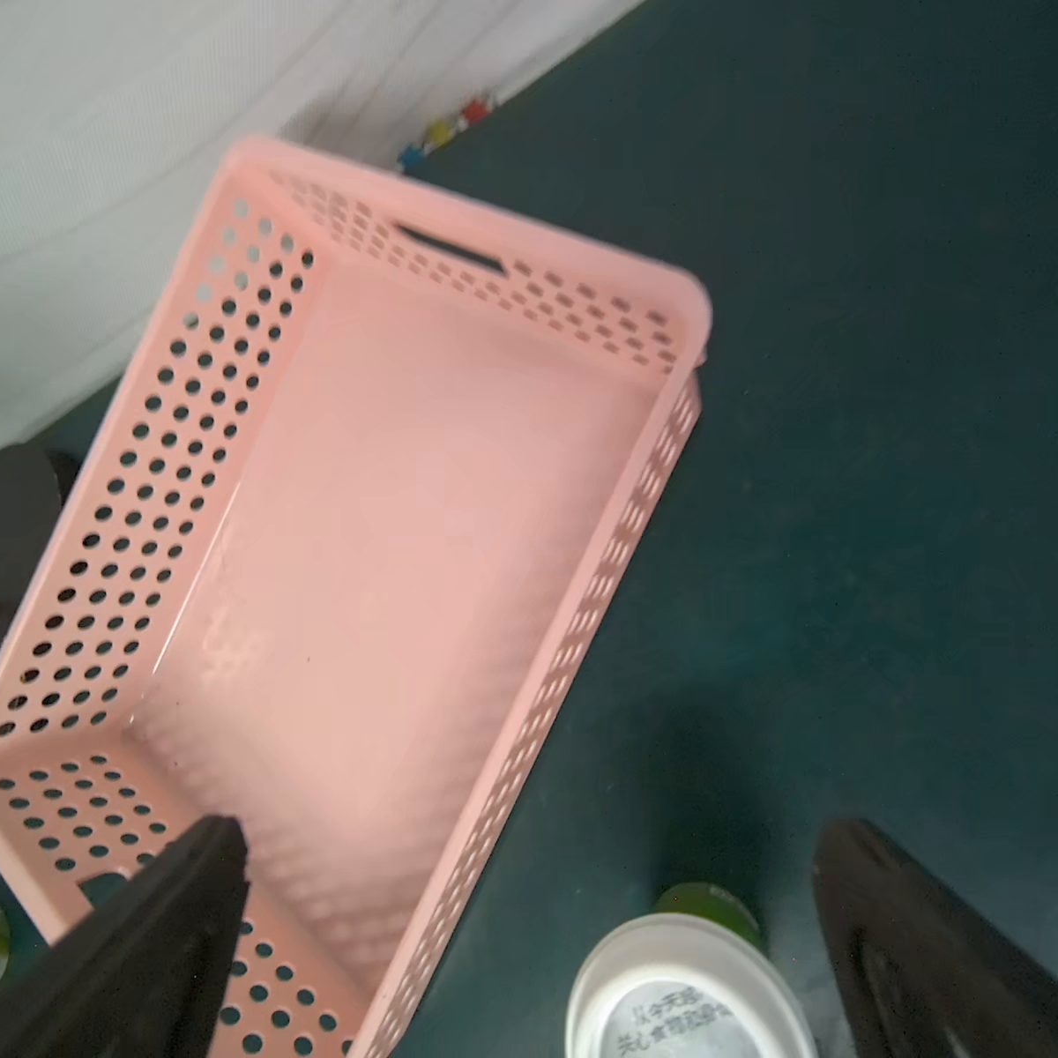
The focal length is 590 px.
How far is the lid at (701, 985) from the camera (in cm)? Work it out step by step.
Physical size ≈ 6.3 cm
Edge pixels: (574, 985), (786, 985)
Apparent size = 786 − 574 = 212 px
Distance from the camera = focal length × physical size / apparent size = 590 × 6.3 / 212 = 17.5 cm
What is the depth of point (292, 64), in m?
0.311
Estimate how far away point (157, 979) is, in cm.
8.0
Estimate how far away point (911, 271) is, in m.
0.255
